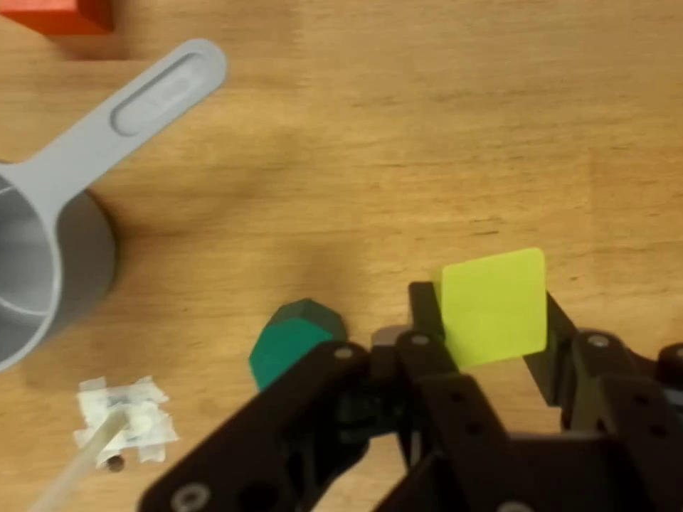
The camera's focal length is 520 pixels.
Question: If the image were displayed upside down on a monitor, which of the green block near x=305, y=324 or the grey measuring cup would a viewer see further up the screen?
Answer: The green block.

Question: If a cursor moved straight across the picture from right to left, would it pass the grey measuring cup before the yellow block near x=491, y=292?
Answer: No.

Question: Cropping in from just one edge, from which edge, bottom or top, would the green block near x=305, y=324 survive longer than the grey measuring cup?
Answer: Top.

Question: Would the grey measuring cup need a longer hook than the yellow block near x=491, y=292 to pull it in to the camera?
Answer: Yes.

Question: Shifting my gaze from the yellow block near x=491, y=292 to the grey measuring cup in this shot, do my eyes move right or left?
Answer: Left.

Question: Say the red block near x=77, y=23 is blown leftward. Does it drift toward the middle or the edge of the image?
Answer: The edge.

